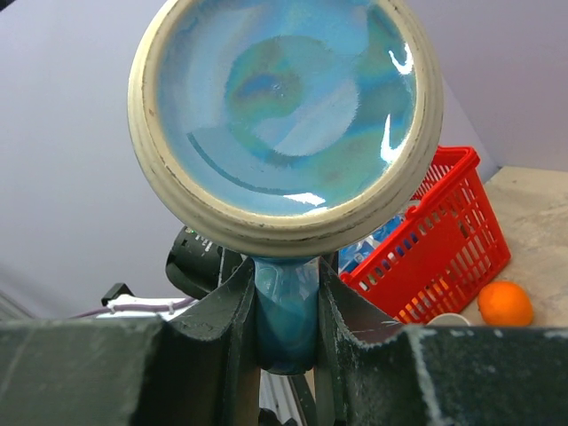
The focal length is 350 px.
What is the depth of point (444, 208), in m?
0.55
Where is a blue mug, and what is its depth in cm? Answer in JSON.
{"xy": [285, 117], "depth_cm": 8.4}
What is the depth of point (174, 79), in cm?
8.2
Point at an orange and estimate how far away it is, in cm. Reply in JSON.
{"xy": [506, 306], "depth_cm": 51.0}
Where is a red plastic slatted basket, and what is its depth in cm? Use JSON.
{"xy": [448, 248], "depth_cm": 57.7}
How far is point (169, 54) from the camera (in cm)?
8.1
